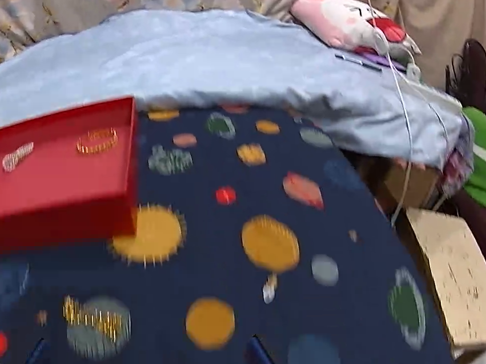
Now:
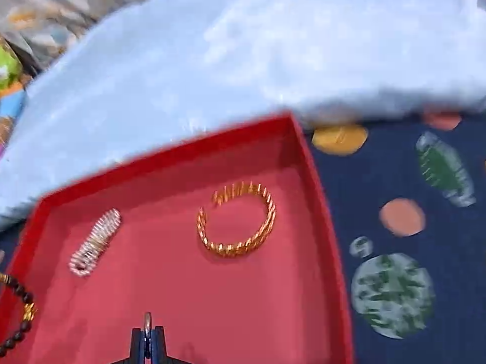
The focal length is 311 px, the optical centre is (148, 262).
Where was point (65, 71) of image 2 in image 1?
[1, 74]
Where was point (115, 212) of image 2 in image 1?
[31, 143]
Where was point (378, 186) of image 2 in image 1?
[176, 130]
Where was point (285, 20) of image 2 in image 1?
[162, 59]
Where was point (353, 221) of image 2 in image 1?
[156, 141]
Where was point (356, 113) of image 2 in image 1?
[177, 104]
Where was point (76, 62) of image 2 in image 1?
[10, 69]
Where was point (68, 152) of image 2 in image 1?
[6, 115]
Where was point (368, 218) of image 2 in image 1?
[165, 140]
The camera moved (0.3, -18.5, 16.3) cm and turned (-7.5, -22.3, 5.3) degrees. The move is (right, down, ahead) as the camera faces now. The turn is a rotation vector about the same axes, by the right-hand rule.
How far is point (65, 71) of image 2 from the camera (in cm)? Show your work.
Match in image 1: (1, 74)
Lens distortion: too large to triangulate
Depth ≈ 64.7 cm
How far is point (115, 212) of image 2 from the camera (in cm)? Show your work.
Match in image 1: (31, 143)
Lens distortion: too large to triangulate
Depth ≈ 27.6 cm
